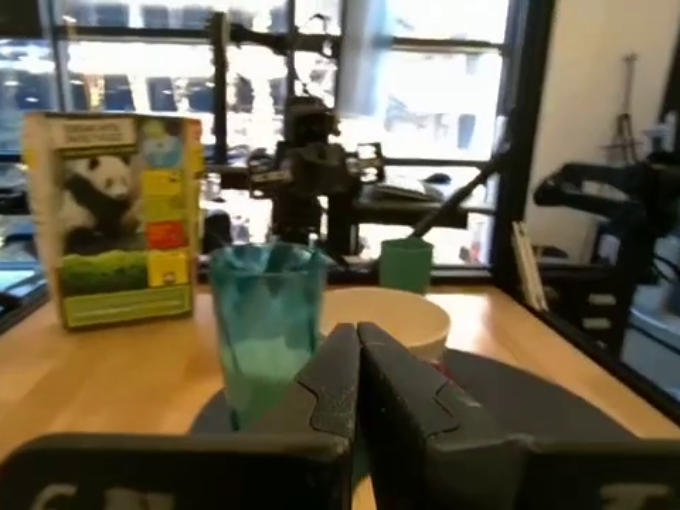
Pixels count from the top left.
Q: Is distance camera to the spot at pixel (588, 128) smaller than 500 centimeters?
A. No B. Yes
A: B. Yes
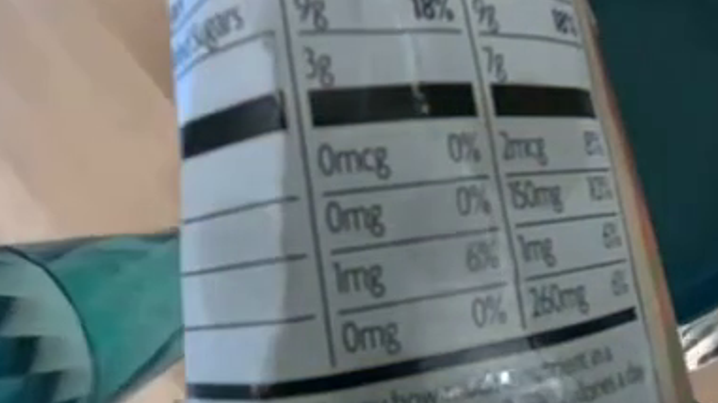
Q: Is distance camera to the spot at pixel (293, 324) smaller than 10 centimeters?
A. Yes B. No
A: A. Yes
